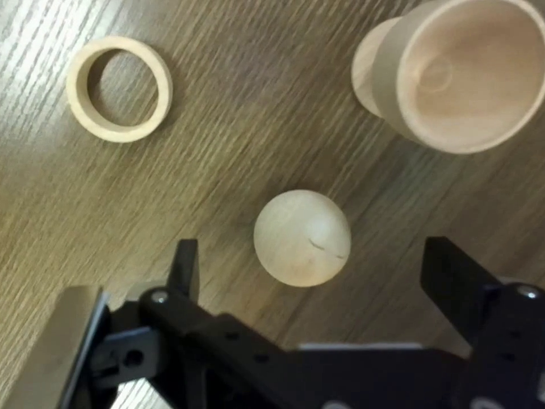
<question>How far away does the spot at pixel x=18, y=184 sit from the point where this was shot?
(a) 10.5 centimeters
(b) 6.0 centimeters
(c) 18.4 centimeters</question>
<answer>c</answer>
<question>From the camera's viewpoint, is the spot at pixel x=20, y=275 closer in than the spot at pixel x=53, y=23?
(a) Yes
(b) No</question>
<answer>b</answer>
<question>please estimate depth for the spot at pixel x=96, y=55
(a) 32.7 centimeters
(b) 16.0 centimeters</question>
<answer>b</answer>
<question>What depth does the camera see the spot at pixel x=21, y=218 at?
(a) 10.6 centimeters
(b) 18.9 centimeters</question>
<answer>b</answer>
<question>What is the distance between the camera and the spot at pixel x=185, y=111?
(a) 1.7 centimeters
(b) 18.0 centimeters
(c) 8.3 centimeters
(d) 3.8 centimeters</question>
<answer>b</answer>
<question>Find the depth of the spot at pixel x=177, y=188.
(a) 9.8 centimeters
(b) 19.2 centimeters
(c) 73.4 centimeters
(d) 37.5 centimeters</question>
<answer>b</answer>
